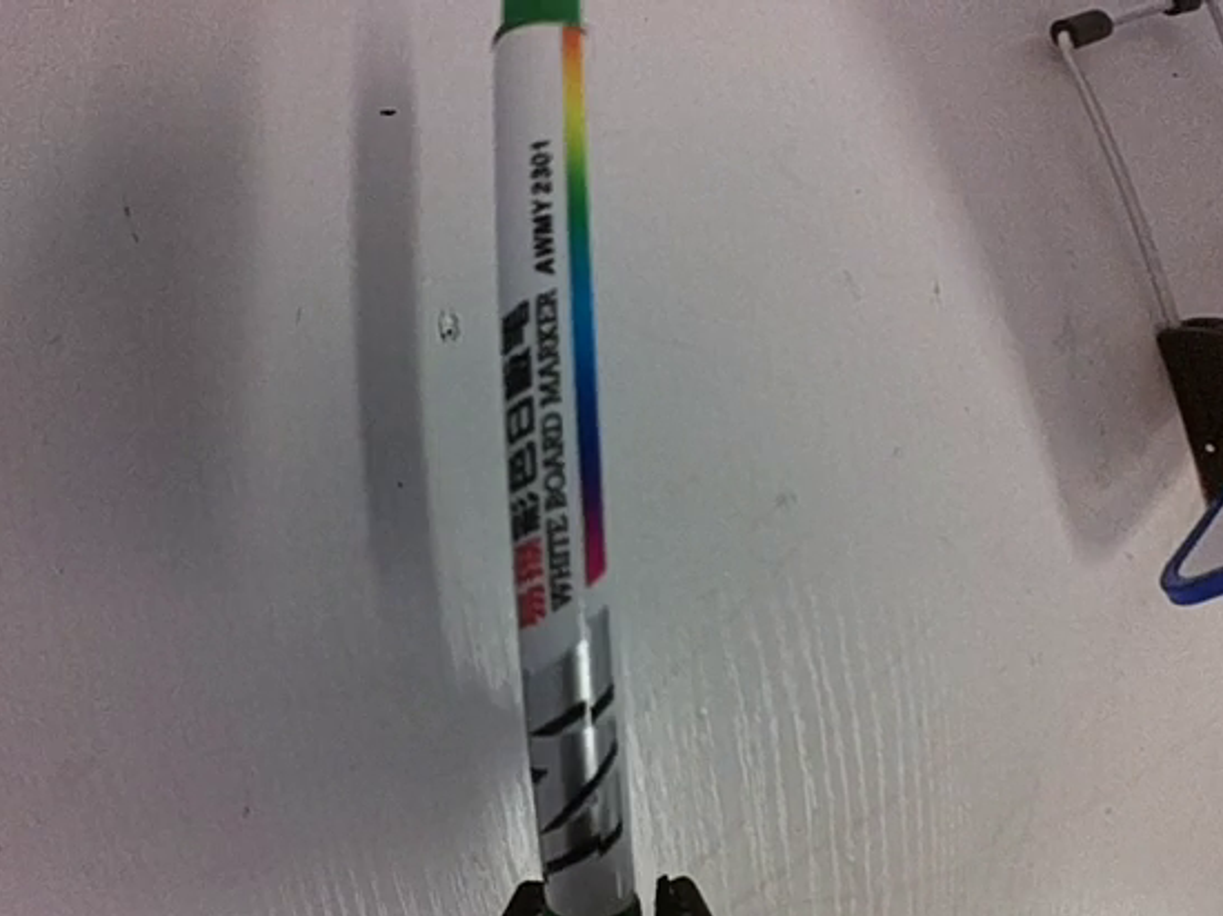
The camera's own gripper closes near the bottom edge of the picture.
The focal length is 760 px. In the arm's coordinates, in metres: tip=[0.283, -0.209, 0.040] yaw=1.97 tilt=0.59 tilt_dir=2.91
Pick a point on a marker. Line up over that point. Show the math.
Marker: at (541, 150)
Spot straight below the gripper: (539, 810)
Gap right in the image ≈ -0.017 m
Gap up in the image ≈ 0.085 m
Image right, in the arm's axes = (cos(yaw), sin(yaw)) = (cos(1.97), sin(1.97)) = (-0.389, 0.921)
Image up, in the arm's axes = (-sin(yaw), cos(yaw)) = (-0.921, -0.389)
Move = gap right × image right + gap up × image up = -0.017 × (-0.389, 0.921) + 0.085 × (-0.921, -0.389) = (-0.072, -0.049) m
Target = tip + move = (0.283, -0.209) + (-0.072, -0.049) = (0.211, -0.258) m
Length of the move = √((-0.072)² + (-0.049)²) = 0.087 m
Lined up before moving (within 0.02 m)? 0.087 ≥ 0.02, so no
